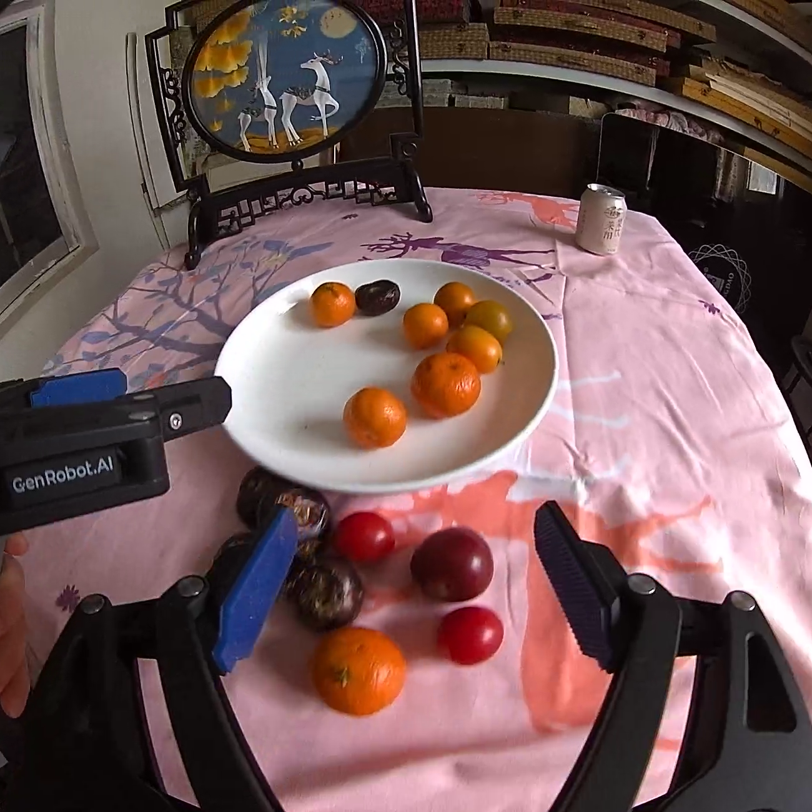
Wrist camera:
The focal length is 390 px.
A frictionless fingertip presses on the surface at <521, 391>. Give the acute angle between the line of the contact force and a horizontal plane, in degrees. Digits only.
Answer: 55
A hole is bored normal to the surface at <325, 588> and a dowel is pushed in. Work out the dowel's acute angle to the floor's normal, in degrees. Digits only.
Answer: 9
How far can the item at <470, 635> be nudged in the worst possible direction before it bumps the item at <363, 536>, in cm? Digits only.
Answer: 5
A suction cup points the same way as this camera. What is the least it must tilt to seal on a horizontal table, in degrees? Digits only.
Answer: 42
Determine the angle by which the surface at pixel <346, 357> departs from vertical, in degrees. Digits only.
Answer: 88
